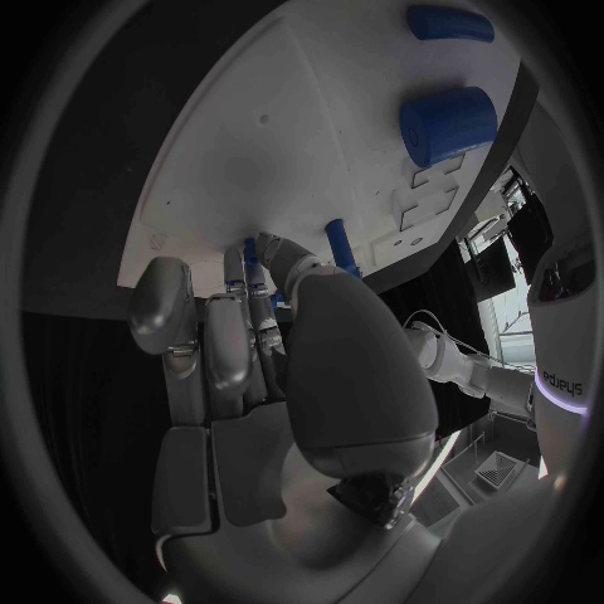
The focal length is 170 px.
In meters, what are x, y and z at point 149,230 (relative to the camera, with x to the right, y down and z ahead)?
(-0.109, -0.042, 0.092)

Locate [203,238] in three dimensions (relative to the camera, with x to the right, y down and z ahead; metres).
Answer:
(-0.066, -0.036, 0.106)

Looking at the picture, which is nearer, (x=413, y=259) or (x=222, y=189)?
(x=222, y=189)

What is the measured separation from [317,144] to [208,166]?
5.5cm

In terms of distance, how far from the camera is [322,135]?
0.07 metres

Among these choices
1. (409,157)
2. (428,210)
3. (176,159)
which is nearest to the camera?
(176,159)

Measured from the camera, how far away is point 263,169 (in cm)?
7.8

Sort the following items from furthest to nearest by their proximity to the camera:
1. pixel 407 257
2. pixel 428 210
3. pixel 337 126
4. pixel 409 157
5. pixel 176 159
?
pixel 407 257, pixel 428 210, pixel 409 157, pixel 337 126, pixel 176 159

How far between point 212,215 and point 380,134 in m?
0.12

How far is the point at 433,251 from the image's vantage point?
0.36 m

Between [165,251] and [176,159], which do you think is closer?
[176,159]

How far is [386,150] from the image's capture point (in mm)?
93

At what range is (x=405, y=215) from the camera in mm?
138

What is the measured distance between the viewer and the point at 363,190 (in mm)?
127

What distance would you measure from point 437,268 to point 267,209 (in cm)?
160.3

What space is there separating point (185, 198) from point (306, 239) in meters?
0.10

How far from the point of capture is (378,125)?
0.08m

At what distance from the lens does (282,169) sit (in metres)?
0.08

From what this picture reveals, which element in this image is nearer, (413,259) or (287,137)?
(287,137)

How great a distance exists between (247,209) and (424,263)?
58.4 cm

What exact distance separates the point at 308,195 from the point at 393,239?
0.17m

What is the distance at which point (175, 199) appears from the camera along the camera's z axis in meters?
0.07

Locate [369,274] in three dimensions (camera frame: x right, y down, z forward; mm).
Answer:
(163, -48, 362)
